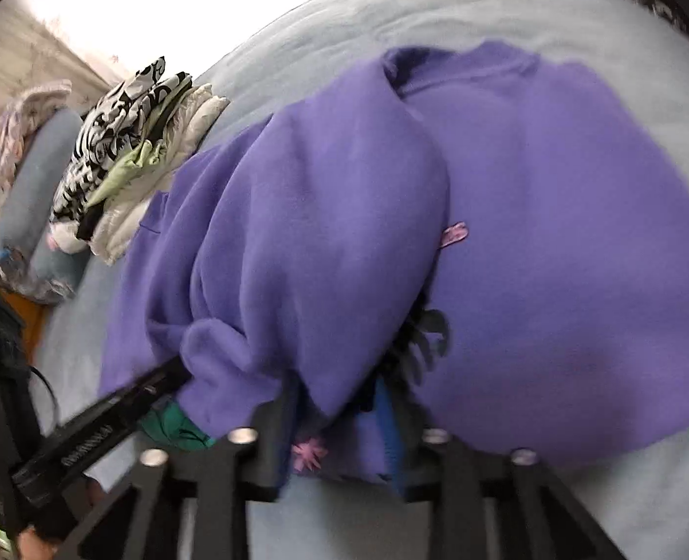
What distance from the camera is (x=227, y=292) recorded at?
0.15 metres

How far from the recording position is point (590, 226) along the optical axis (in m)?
0.10

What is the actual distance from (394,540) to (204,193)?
0.780 feet

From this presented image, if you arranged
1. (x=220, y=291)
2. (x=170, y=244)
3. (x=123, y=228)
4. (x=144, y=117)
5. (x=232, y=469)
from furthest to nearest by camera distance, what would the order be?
(x=123, y=228) → (x=144, y=117) → (x=170, y=244) → (x=220, y=291) → (x=232, y=469)

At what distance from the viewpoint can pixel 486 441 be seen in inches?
3.60

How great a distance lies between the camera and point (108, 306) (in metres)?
0.39

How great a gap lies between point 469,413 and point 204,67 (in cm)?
145.9

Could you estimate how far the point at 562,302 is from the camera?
102 mm

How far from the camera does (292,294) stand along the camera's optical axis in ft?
0.38

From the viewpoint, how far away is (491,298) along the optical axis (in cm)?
11.6

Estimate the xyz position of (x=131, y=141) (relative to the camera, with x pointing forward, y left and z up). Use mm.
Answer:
(326, 308, 211)

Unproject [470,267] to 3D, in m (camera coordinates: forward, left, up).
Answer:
(0.122, -0.054, 0.006)

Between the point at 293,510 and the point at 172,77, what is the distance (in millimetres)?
592

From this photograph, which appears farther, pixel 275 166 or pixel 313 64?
pixel 313 64

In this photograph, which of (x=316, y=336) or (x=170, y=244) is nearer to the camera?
(x=316, y=336)

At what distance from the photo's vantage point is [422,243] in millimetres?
120

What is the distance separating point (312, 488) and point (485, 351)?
10.3 cm

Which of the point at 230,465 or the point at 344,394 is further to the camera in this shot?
the point at 344,394

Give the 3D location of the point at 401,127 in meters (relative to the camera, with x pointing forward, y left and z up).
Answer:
(0.136, -0.029, 0.077)

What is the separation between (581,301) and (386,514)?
0.12 metres

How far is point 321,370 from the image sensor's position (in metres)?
0.11

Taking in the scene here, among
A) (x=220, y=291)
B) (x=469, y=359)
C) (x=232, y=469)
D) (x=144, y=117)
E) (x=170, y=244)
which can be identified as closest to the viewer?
(x=232, y=469)

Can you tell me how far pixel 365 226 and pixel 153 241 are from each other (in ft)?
1.00
